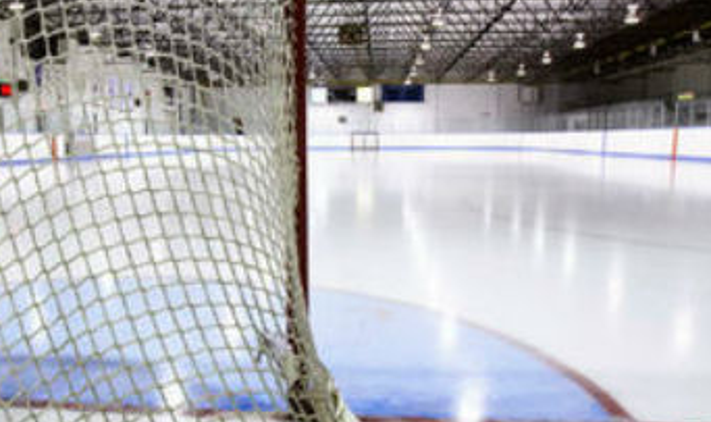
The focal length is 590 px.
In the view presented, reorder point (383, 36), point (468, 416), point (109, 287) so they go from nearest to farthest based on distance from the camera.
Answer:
point (468, 416) < point (109, 287) < point (383, 36)

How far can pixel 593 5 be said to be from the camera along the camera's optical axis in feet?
67.8

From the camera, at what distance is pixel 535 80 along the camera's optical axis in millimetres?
36291

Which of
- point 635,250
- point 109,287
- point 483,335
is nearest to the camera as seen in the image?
point 483,335

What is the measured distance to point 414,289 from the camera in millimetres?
3469

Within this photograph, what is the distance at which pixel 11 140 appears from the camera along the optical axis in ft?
6.84

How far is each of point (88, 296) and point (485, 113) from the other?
3438 centimetres

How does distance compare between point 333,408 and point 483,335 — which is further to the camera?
point 483,335

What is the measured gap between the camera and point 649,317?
303 centimetres

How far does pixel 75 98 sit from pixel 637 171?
14487 millimetres

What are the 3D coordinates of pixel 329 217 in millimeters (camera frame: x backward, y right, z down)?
(-6260, -280, 53)

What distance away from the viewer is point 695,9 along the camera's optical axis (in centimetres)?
1904

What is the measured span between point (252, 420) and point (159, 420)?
293mm

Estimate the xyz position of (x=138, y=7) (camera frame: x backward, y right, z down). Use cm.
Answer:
(-160, -61, -57)

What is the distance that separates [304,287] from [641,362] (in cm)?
147

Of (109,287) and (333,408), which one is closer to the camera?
(333,408)

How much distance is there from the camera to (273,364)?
6.81ft

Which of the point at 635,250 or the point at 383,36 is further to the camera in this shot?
the point at 383,36

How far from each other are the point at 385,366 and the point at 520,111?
36.0 metres

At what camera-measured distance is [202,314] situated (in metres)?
3.09

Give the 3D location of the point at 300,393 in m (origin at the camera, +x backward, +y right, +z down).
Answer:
(-1.86, -0.17, 0.56)

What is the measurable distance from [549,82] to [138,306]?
37411 mm

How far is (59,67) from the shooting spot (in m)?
1.61
